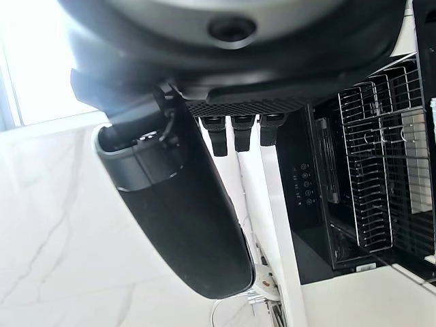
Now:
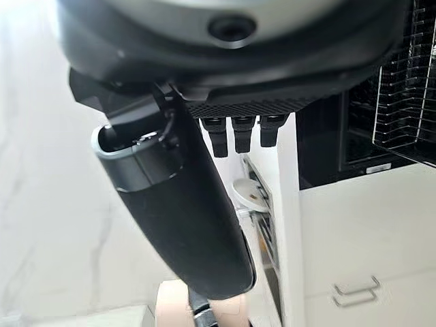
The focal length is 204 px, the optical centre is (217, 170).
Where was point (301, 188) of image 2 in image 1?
[302, 282]
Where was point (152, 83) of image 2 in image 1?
on the gripper
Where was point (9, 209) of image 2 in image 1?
[36, 282]
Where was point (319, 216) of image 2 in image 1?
[321, 311]
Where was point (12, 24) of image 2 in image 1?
[81, 135]
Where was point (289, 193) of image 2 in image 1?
[291, 288]
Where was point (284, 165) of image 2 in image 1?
[285, 264]
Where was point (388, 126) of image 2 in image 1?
[366, 233]
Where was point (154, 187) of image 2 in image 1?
on the gripper
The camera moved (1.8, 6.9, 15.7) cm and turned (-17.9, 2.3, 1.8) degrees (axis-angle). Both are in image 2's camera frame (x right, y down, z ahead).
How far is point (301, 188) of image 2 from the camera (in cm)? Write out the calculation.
Match in image 1: (302, 282)
Lens distortion: small
Corrected for the turn = (302, 282) rotated by (17.9, -2.3, -1.8) degrees = (286, 206)
Parallax in y = 206 - 188 = 18 px
Pixels from centre = 206 - 170 = 36 px
Depth = (focal length * move down - pixels from centre * move ahead) / parallax = (204 * 6.9 - 36 * 15.7) / 18 = (1407.6 - 565.2) / 18 = 842.4 / 18 = 46.8 cm
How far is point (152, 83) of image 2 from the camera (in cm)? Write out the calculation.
Match in image 1: it moves with the camera, so can't triangulate
Estimated depth ≈ 5.3 cm
